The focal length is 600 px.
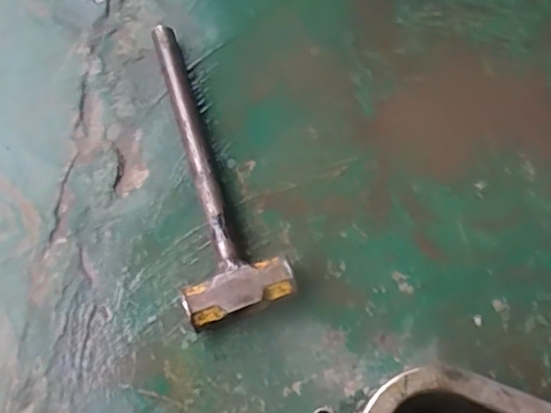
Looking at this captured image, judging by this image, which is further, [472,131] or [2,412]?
[472,131]

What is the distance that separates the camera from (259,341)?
61.4 cm

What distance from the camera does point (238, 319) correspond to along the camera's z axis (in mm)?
622

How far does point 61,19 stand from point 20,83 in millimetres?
95

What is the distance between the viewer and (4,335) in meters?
0.620

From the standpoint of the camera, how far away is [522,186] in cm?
64.9

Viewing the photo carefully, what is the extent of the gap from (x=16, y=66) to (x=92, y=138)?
140 mm

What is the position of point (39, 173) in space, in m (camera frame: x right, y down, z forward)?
(-0.263, -0.036, 0.667)

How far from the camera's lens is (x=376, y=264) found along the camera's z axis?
0.633 metres

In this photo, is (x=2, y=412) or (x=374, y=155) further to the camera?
(x=374, y=155)

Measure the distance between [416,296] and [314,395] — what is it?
0.485ft

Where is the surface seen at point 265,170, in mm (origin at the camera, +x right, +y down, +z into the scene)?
(-11, -40, 674)

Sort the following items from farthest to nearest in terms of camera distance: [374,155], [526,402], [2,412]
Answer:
1. [374,155]
2. [2,412]
3. [526,402]

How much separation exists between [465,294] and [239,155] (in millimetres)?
291

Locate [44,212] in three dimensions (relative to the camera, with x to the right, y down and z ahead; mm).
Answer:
(-253, 7, 658)

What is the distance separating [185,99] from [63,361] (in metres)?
0.315

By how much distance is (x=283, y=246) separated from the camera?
64.7 cm

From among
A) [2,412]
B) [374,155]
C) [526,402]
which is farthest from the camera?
[374,155]

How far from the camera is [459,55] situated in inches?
28.18

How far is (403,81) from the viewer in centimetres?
70.8

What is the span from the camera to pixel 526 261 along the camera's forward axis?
63.0 cm

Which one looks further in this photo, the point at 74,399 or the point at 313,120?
the point at 313,120

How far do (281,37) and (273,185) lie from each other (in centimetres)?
19.6
